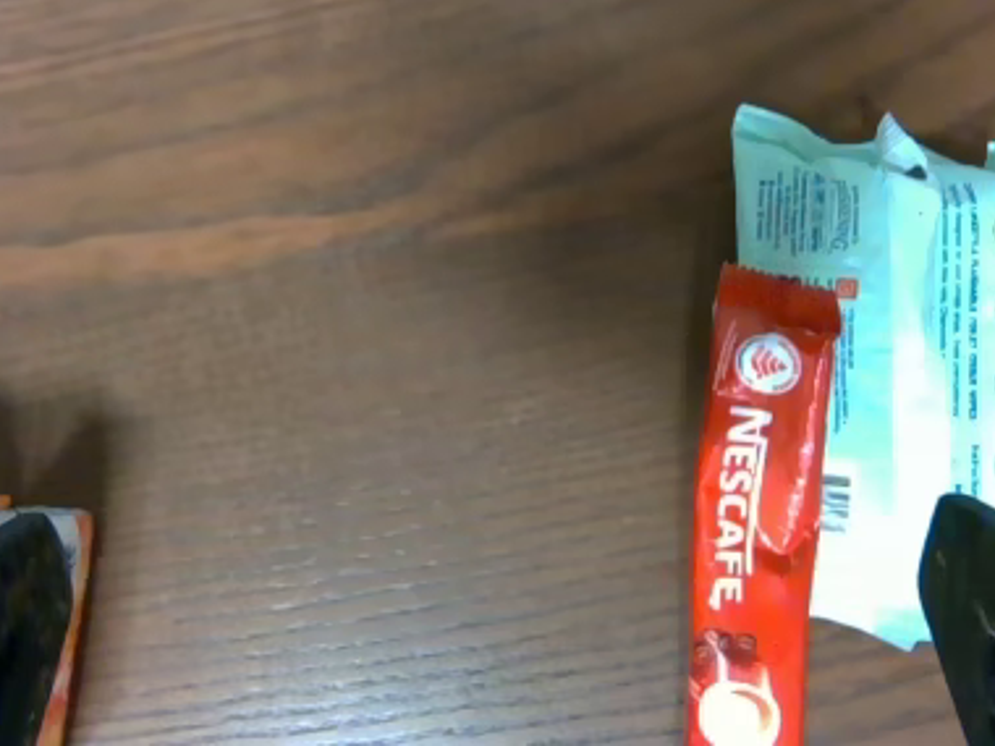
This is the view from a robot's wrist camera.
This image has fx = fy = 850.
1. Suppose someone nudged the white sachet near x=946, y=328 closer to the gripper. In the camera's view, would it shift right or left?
Left
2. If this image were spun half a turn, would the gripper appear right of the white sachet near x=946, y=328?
Yes
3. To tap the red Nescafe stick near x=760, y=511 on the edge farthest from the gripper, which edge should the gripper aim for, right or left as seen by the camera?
Right
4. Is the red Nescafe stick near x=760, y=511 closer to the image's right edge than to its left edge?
Yes
